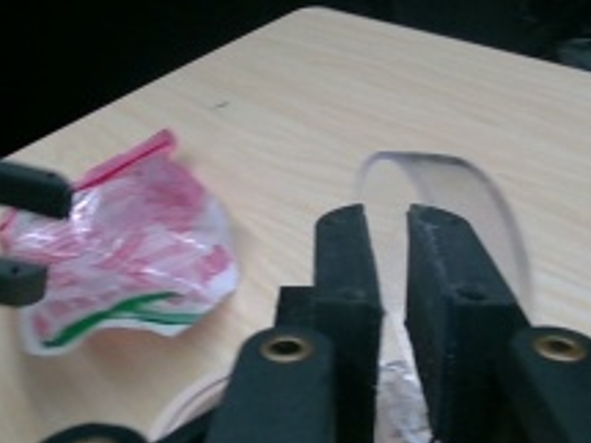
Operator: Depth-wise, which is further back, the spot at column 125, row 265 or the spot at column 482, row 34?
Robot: The spot at column 482, row 34.
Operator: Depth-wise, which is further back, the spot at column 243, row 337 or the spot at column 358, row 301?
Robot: The spot at column 243, row 337.
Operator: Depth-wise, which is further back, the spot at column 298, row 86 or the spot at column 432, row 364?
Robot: The spot at column 298, row 86.
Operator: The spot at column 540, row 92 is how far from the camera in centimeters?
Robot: 49.4 cm.
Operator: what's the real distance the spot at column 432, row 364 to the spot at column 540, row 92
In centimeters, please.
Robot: 47.3 cm.
